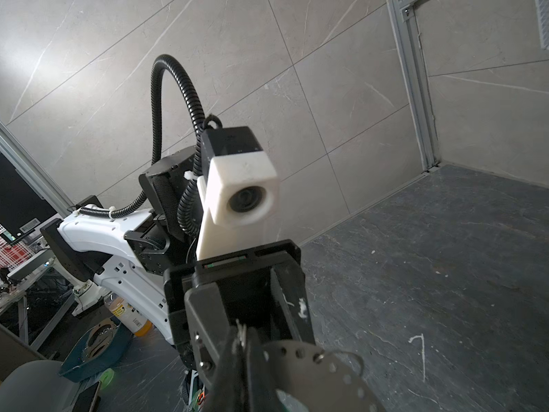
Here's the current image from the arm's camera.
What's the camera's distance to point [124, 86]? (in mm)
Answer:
about 545 millimetres
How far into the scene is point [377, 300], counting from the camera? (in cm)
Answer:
about 49.1 centimetres
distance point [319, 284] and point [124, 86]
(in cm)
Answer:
about 67.8 centimetres
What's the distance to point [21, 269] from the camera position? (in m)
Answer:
about 0.669 metres
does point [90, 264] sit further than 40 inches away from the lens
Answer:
no
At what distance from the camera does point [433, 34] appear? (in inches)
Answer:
about 24.1 inches
